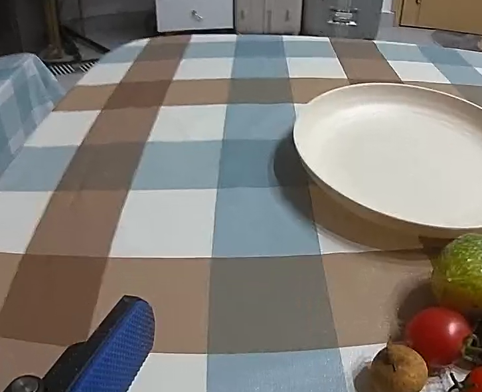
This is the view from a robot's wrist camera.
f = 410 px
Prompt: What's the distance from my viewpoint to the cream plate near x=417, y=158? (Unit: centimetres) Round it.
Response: 30 cm

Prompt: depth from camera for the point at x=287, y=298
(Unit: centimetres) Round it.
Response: 22 cm

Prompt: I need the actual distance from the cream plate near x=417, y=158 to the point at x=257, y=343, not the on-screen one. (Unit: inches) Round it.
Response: 8 in

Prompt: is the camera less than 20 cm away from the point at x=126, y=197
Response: No

